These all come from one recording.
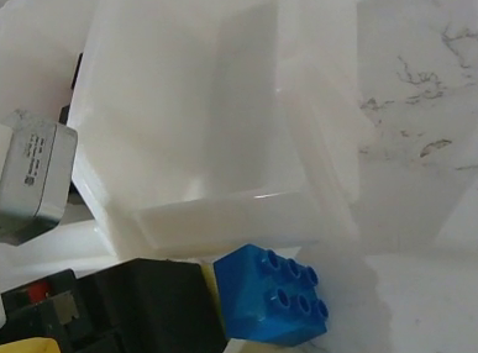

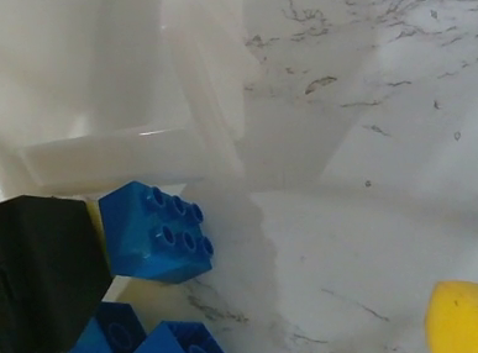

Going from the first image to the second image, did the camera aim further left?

no

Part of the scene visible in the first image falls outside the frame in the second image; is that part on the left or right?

left

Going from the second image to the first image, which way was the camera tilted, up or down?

up

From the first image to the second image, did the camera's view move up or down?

down

